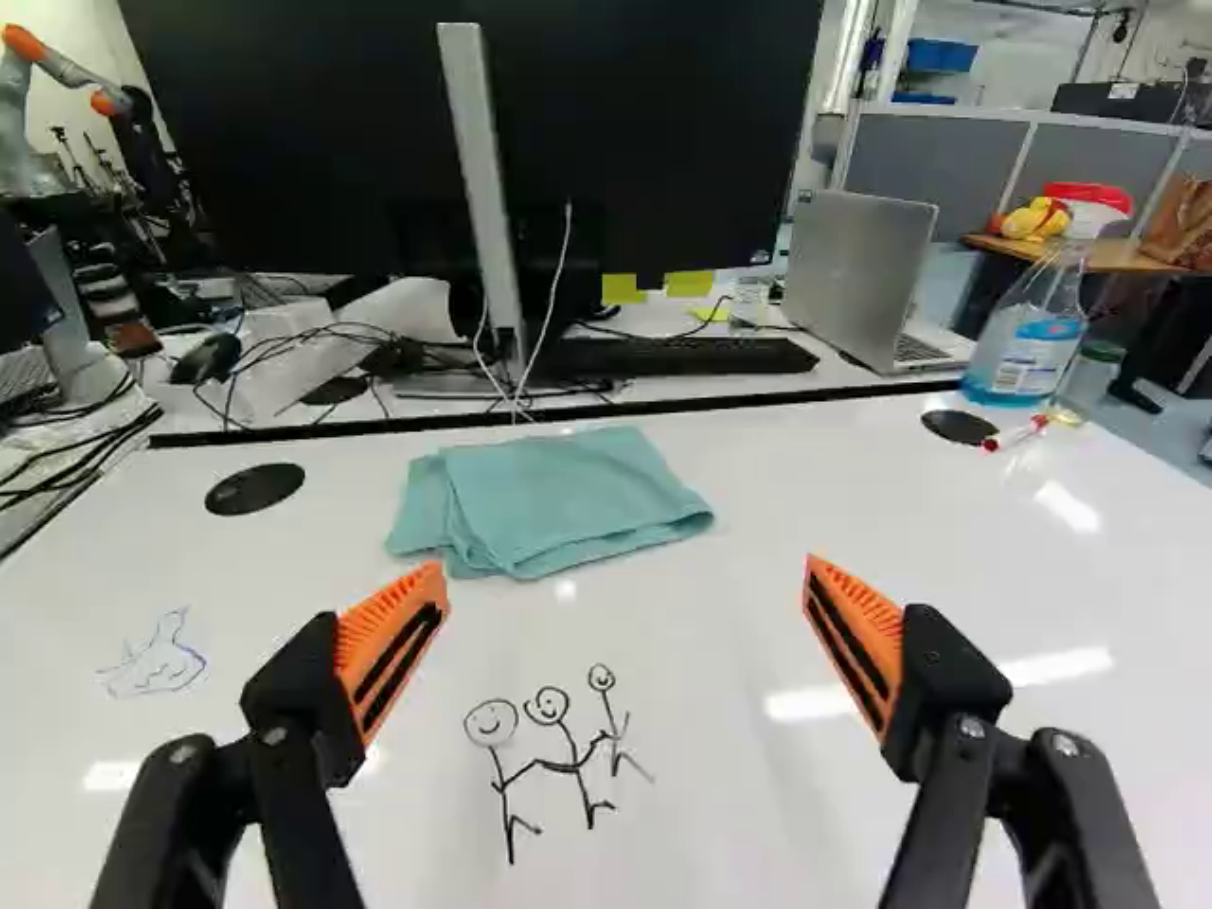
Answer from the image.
Tell me the coordinates of the spray bottle in the camera's frame of reference, where the axes are x right, y forward, z up, in millimetres.
=> (521, 563, 174)
camera frame is x right, y forward, z up. where is the silver laptop, in millimetres?
=> (361, 679, 337)
